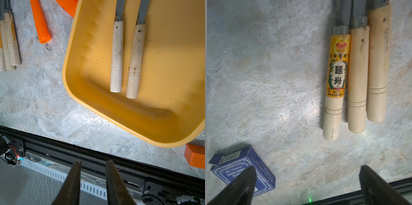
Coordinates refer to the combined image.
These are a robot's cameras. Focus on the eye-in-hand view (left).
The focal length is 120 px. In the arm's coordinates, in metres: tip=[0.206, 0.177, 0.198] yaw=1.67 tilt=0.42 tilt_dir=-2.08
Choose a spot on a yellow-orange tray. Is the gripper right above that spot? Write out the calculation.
Yellow-orange tray: pixel (172, 71)
Going straight down, the gripper lands at: (118, 109)
Gap right in the image ≈ 0.094 m
Gap up in the image ≈ 0.075 m
Image right, in the arm's axes = (cos(yaw), sin(yaw)) = (cos(1.67), sin(1.67)) = (-0.099, 0.995)
Image up, in the arm's axes = (-sin(yaw), cos(yaw)) = (-0.995, -0.099)
Move = gap right × image right + gap up × image up = 0.094 × (-0.099, 0.995) + 0.075 × (-0.995, -0.099) = (-0.084, 0.086) m
New position = tip + move = (0.206, 0.177) + (-0.084, 0.086) = (0.122, 0.263) m
Distance to move = √((-0.084)² + 0.086²) = 0.120 m
Lined up (within 0.02 m)? 0.120 ≥ 0.02, so no
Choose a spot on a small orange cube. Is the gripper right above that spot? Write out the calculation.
Small orange cube: pixel (197, 156)
Going straight down, the gripper lands at: (118, 109)
Gap right in the image ≈ 0.151 m
Gap up in the image ≈ -0.069 m
Image right, in the arm's axes = (cos(yaw), sin(yaw)) = (cos(1.67), sin(1.67)) = (-0.099, 0.995)
Image up, in the arm's axes = (-sin(yaw), cos(yaw)) = (-0.995, -0.099)
Move = gap right × image right + gap up × image up = 0.151 × (-0.099, 0.995) + (-0.069) × (-0.995, -0.099) = (0.054, 0.157) m
New position = tip + move = (0.206, 0.177) + (0.054, 0.157) = (0.260, 0.334) m
Distance to move = √(0.054² + 0.157²) = 0.166 m
Lined up (within 0.02 m)? 0.166 ≥ 0.02, so no
